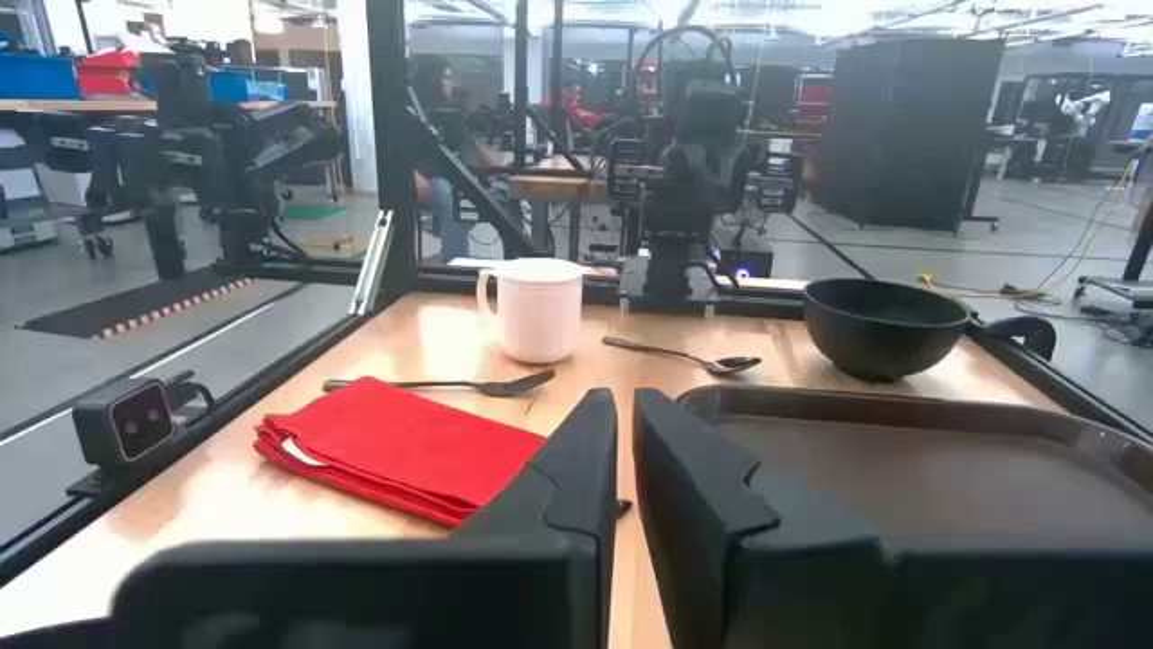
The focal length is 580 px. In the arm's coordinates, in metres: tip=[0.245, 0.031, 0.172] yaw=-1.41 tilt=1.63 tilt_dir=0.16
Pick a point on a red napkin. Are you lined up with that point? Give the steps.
Red napkin: pixel (415, 453)
Spot straight below the gripper: below the image
Offset right in the image ≈ -0.116 m
Offset up in the image ≈ 0.256 m
Image right, in the arm's axes = (cos(yaw), sin(yaw)) = (cos(-1.41), sin(-1.41)) = (0.160, -0.987)
Image up, in the arm's axes = (-sin(yaw), cos(yaw)) = (0.987, 0.160)
Move = offset right · image right + offset up · image up = -0.116 · (0.160, -0.987) + 0.256 · (0.987, 0.160) = (0.234, 0.155) m
New position = tip + move = (0.245, 0.031) + (0.234, 0.155) = (0.479, 0.186) m
Distance to move = √(0.234² + 0.155²) = 0.281 m
Lined up (within 0.02 m)? 0.281 ≥ 0.02, so no
